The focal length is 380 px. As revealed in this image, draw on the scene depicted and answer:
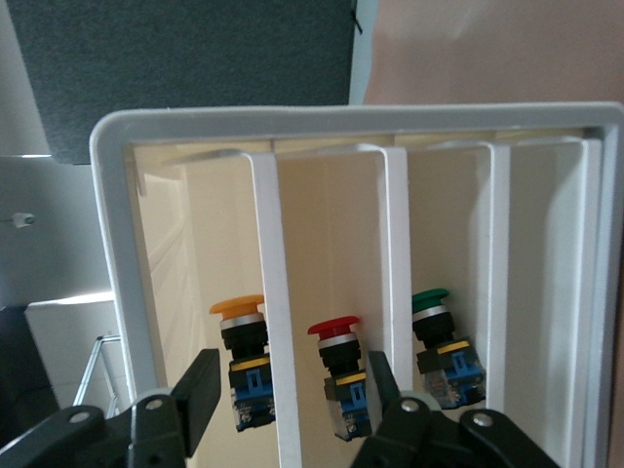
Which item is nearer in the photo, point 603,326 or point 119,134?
point 119,134

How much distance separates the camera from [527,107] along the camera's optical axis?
0.663ft

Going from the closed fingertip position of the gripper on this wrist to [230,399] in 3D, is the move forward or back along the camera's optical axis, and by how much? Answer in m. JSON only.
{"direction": "forward", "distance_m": 0.067}

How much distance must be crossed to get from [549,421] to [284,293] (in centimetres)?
23.4

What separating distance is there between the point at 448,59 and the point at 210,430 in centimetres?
40.5

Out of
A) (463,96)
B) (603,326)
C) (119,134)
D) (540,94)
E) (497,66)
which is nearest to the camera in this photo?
(119,134)

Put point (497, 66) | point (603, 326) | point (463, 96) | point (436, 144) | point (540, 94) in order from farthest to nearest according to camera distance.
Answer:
point (463, 96) > point (497, 66) > point (540, 94) > point (603, 326) > point (436, 144)

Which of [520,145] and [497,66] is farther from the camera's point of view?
[497,66]

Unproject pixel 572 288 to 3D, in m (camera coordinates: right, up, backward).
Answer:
(0.171, -0.033, -0.248)

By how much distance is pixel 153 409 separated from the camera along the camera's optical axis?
0.11 m

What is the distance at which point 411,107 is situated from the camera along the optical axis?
0.606 ft

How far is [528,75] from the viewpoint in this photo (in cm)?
29.8

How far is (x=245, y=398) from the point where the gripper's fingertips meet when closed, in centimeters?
7.2

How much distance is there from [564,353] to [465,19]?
31.3 centimetres

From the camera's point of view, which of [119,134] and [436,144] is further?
[436,144]

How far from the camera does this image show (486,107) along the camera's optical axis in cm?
19.5

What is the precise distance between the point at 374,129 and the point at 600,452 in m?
0.27

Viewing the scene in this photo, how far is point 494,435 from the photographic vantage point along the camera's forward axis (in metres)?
0.10

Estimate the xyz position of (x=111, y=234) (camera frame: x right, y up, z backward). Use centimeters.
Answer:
(-8.5, 0.2, -15.8)

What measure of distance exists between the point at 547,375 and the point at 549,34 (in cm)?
25.2

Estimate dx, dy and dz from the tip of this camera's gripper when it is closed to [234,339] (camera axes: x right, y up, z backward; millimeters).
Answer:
(-40, -1, -72)

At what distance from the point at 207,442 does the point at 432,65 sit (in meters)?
0.42

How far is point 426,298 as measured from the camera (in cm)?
26.5

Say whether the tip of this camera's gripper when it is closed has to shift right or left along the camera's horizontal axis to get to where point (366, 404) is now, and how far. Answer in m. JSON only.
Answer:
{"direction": "right", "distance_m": 0.044}

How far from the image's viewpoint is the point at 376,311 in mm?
227

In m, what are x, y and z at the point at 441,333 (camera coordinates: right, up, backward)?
(0.086, -0.066, -0.258)

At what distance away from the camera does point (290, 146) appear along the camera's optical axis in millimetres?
179
